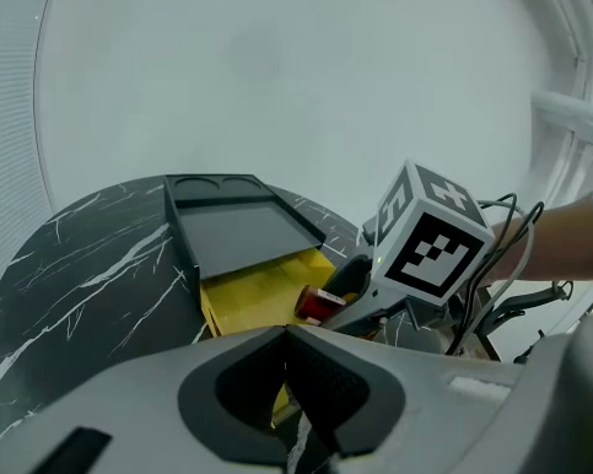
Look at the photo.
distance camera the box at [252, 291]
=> 26.4 cm
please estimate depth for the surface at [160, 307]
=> 20.3 cm
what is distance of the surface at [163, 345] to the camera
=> 16.9 cm
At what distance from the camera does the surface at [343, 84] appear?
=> 61.7 cm
